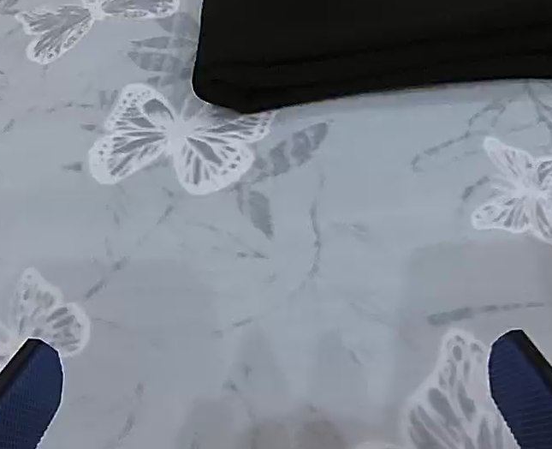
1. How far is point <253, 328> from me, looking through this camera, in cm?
Roughly 22 cm from the viewpoint.
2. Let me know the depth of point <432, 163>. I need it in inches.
I'd estimate 11 in.
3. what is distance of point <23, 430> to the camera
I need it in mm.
I'd estimate 92 mm.
